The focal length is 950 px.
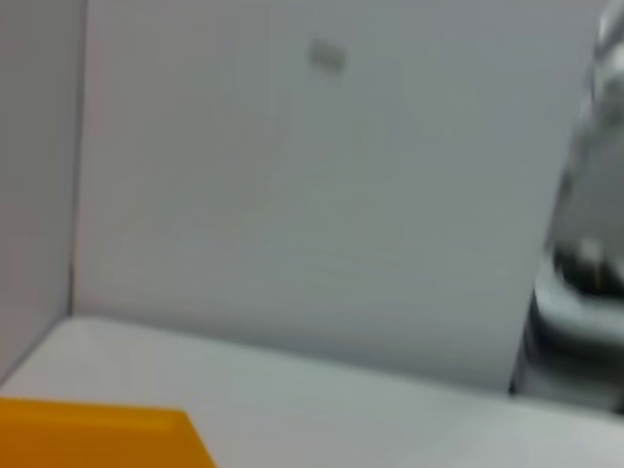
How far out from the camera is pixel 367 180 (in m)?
0.782

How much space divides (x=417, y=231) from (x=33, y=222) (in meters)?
0.310

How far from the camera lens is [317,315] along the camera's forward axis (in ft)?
2.748

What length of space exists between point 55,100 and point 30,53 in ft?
0.221

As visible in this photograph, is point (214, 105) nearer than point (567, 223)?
Yes

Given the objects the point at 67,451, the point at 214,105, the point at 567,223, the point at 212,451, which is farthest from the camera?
the point at 567,223

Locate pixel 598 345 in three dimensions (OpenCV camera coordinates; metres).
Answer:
(0.619, 0.242, 2.087)

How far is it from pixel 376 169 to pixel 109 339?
26.9 cm

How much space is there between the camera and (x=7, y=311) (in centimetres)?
71.7

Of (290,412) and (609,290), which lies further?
(609,290)

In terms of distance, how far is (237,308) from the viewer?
2.759 feet

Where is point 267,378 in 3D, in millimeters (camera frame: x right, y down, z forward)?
(-36, 118, 780)

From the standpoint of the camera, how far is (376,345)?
84.6 cm

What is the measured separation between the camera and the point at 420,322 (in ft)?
2.730

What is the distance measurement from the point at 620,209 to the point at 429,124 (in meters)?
1.827

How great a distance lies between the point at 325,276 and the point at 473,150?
0.167m

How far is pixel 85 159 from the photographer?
79.4 centimetres

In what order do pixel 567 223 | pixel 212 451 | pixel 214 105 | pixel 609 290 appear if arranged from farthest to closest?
pixel 567 223 > pixel 609 290 > pixel 214 105 > pixel 212 451

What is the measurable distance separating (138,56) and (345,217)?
0.214 metres

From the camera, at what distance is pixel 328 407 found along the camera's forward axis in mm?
752

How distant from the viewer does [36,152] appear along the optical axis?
712 millimetres

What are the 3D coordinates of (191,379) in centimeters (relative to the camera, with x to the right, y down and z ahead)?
(-9.7, 11.8, 76.5)
